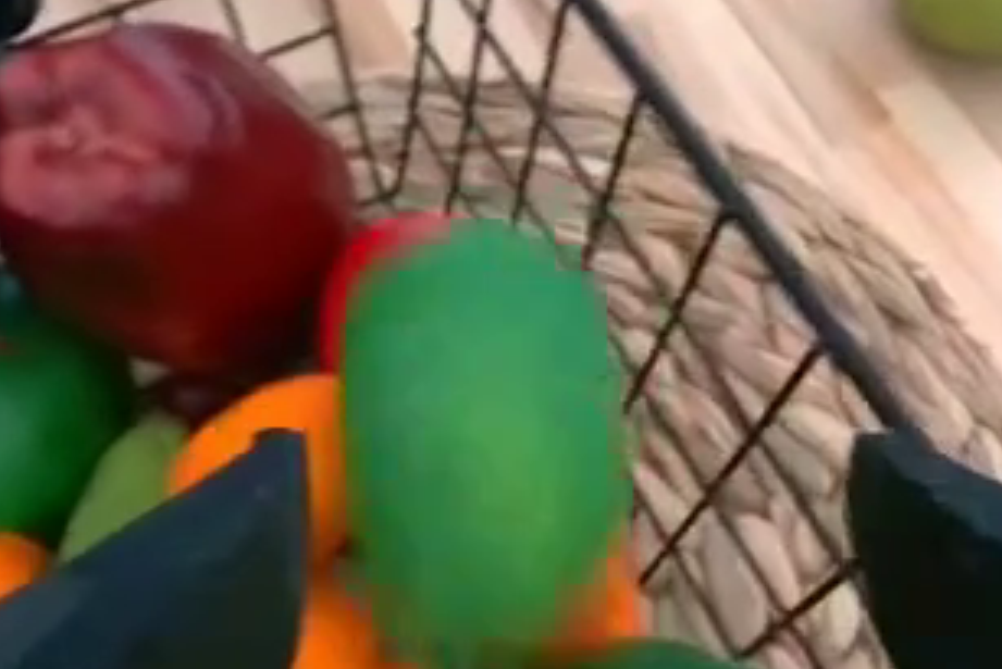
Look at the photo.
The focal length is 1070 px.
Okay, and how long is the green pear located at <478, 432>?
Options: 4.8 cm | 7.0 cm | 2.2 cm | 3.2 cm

7.0 cm

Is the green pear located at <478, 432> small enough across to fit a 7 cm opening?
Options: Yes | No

Yes

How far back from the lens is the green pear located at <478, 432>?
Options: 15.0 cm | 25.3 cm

15.0 cm

